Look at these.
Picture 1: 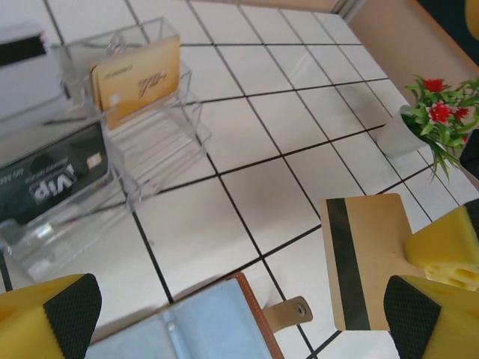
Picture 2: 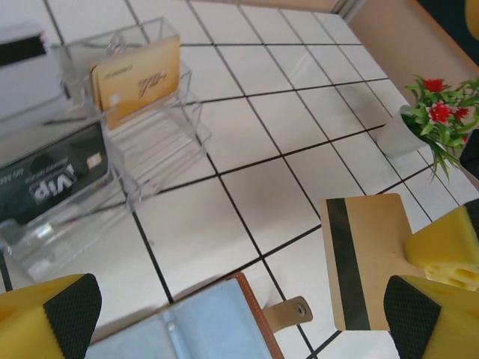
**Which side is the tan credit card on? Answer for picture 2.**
left

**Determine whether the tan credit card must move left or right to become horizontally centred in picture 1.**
right

